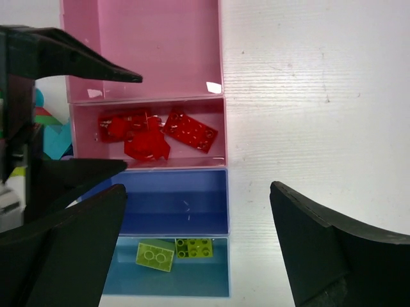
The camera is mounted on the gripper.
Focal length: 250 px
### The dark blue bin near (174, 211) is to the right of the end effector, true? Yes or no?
No.

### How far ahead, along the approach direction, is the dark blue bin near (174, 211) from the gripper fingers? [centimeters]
8 cm.

